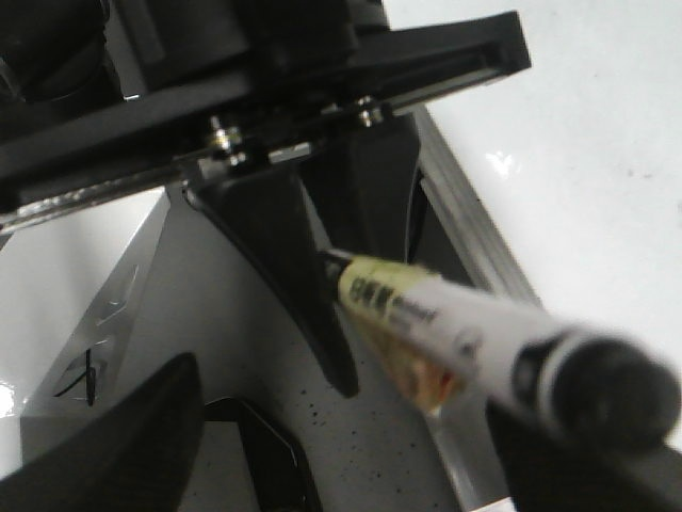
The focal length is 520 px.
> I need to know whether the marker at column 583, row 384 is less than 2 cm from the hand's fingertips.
No
